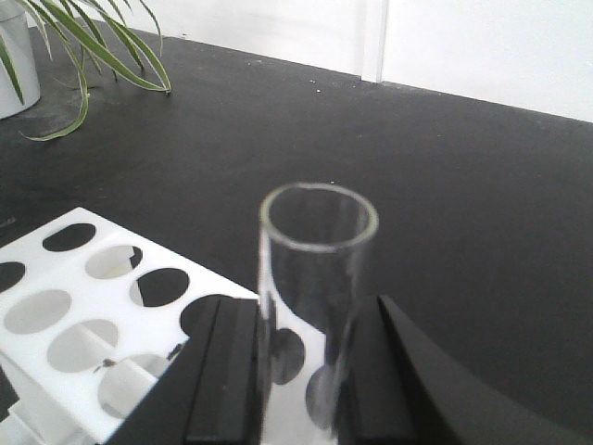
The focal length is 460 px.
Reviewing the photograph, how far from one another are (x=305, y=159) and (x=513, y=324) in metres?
0.262

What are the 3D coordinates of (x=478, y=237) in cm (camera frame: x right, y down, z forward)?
(14.6, 2.6, 37.2)

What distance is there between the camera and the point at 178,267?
0.199 m

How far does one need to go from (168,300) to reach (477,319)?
0.195 m

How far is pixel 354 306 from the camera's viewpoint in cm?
9.0

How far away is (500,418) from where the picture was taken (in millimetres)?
68

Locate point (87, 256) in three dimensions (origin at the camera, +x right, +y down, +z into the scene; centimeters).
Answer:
(-9.4, 2.3, 20.7)

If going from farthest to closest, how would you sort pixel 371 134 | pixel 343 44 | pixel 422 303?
pixel 343 44, pixel 371 134, pixel 422 303

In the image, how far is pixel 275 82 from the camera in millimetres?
701

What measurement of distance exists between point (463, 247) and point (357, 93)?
35.3cm

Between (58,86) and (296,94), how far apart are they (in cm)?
34.4

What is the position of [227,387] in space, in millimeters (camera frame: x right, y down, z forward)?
(-12, 32, 81)

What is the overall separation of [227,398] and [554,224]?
15.05 inches

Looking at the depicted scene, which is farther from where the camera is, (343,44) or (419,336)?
(343,44)

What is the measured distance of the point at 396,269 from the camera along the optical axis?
341mm

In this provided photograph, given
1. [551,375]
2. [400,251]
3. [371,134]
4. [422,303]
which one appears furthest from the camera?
[371,134]

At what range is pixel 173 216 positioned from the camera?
1.308ft

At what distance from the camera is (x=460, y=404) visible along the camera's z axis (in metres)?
0.071

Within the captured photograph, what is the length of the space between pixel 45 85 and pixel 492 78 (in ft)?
2.032

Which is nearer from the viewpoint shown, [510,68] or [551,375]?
[551,375]

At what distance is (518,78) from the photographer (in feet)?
1.839

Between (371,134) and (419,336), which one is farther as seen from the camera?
(371,134)

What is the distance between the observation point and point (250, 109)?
23.97 inches
